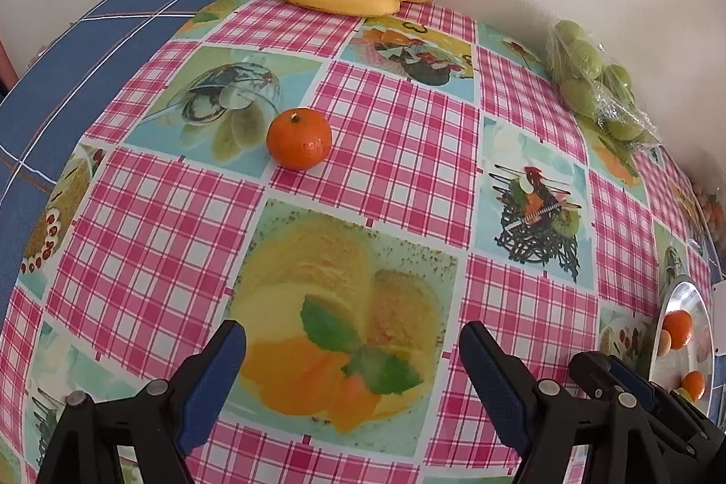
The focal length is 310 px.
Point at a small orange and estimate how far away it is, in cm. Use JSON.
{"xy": [300, 135], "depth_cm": 15.5}
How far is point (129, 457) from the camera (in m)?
0.10
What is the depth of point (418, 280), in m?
0.16
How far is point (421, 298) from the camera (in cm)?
16.0
